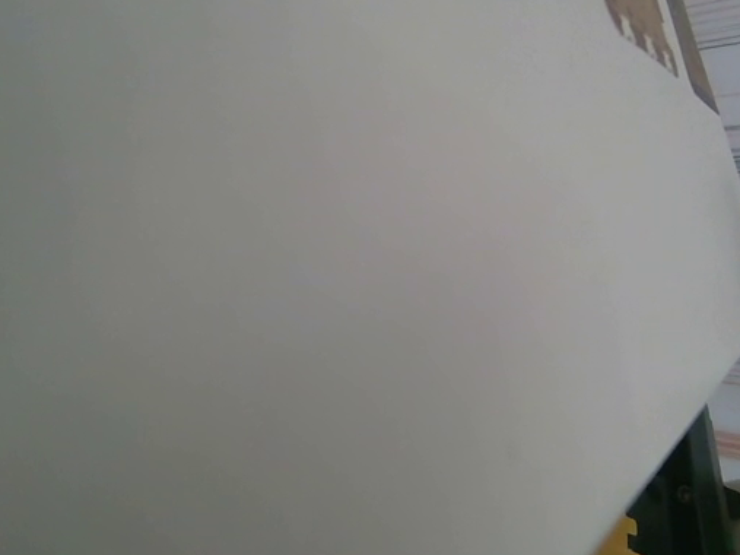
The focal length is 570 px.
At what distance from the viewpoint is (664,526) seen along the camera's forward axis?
140 millimetres

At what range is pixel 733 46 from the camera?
1.762ft

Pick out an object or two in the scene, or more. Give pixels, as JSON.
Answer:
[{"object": "box", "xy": [234, 311]}]

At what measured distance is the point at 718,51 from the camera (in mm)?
545

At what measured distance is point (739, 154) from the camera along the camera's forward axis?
0.556m
